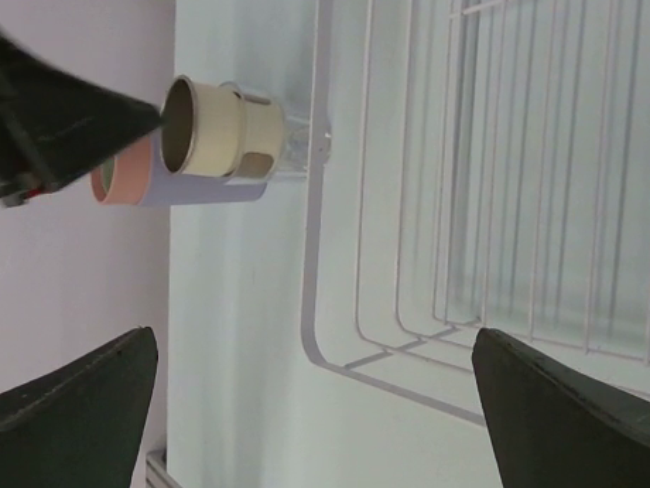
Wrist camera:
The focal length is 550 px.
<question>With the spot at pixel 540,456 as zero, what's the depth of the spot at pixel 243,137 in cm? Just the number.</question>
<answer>33.0</answer>
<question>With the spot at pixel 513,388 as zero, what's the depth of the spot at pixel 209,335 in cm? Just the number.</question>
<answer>56.0</answer>
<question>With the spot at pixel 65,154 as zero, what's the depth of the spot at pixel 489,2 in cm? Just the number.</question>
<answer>5.0</answer>
